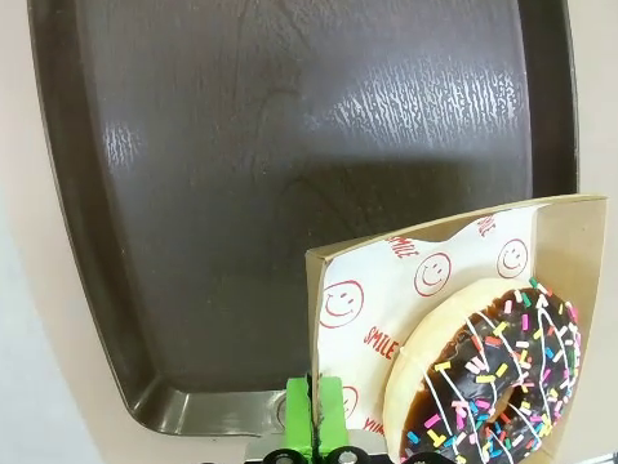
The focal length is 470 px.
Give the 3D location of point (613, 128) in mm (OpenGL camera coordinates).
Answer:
(183, 66, -237)

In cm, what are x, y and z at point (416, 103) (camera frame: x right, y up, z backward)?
(5.7, 6.9, -23.9)

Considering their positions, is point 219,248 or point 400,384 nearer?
point 400,384

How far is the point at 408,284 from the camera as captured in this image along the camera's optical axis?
14.8 cm

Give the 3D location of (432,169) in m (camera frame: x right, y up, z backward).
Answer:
(0.068, 0.035, -0.249)

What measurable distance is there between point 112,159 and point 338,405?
204 mm

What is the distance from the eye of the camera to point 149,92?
244 mm

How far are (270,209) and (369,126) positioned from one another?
7.1 centimetres

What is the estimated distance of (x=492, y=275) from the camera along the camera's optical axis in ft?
0.532

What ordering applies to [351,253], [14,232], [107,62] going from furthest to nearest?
[14,232] > [107,62] > [351,253]

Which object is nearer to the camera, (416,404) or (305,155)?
(416,404)

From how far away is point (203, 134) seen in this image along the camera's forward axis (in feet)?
0.822

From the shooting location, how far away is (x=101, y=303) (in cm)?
26.5

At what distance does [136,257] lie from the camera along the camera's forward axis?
275mm

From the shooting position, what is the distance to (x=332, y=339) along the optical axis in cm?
14.0

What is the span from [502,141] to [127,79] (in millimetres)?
213

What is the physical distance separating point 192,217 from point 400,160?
12.2cm

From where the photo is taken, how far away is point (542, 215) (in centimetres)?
16.5

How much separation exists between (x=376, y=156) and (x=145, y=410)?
22.1 centimetres

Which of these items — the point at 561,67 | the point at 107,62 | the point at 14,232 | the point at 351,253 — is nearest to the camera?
the point at 351,253

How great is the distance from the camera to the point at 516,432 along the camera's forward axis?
6.36 inches

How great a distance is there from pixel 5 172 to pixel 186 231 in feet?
0.443

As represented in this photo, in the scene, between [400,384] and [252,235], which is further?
[252,235]
